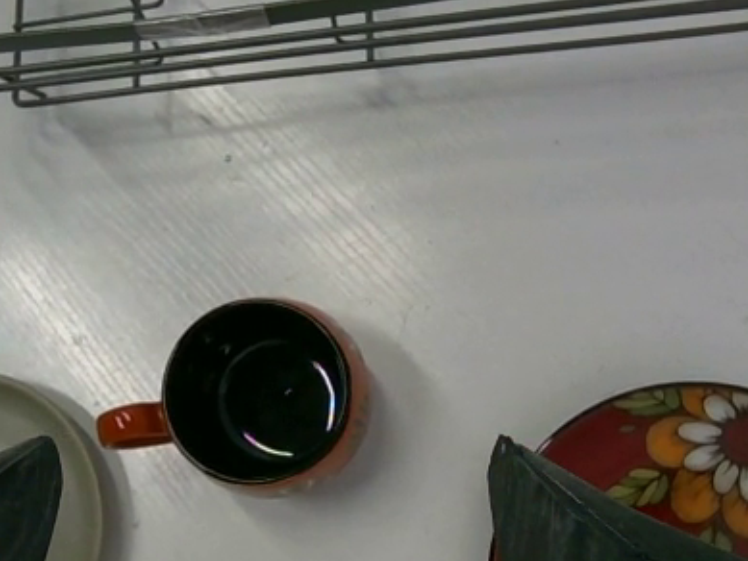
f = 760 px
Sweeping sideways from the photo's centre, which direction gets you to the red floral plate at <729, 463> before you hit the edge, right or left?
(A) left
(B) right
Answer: (B)
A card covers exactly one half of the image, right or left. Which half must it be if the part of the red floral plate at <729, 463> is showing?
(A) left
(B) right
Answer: (A)
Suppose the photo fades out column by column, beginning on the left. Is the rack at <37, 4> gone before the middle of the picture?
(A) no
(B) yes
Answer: (B)
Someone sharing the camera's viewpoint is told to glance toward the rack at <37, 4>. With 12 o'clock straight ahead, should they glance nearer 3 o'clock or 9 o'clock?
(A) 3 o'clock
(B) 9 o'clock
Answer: (B)
